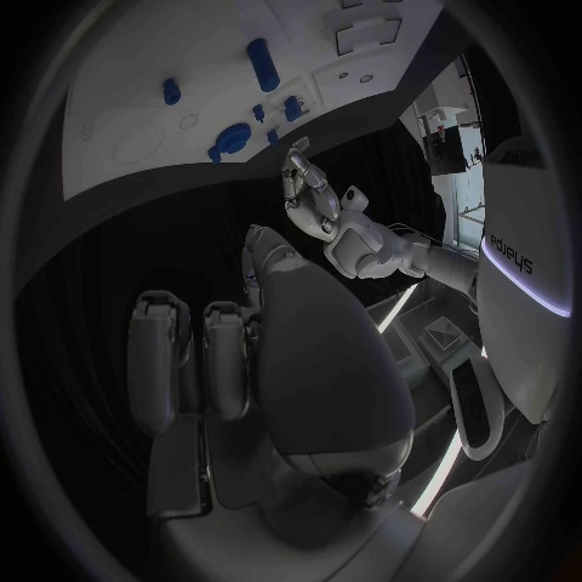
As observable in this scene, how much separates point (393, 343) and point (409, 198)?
1800mm

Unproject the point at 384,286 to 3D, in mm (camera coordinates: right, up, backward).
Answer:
(862, 25, -1289)

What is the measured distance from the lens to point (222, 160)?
29.4 centimetres

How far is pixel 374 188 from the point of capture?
1.028m

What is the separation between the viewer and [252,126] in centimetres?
22.6

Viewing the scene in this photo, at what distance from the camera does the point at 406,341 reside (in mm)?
2139

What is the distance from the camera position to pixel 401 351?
206.0 cm

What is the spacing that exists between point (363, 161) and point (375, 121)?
2.270ft

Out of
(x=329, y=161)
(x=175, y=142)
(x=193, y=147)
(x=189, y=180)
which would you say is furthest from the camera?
(x=329, y=161)

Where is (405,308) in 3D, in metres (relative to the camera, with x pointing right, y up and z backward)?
(2.208, -0.272, -2.570)

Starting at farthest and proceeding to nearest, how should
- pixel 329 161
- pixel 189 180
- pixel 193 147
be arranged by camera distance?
pixel 329 161, pixel 189 180, pixel 193 147

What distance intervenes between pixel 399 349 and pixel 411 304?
0.950 m

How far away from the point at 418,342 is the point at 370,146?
239.8 cm

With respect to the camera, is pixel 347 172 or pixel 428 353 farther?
pixel 428 353

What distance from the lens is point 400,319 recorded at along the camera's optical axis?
2.454 m

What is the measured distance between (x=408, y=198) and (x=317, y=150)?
3.559 ft

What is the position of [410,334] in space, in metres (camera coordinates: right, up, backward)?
(2.033, -0.578, -2.208)

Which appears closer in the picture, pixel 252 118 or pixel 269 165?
pixel 252 118

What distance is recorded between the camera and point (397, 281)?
1.285 meters

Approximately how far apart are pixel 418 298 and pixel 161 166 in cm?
363.1

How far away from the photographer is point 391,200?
108.4cm

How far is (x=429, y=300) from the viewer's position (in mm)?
2500

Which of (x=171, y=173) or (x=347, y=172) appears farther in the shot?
(x=347, y=172)
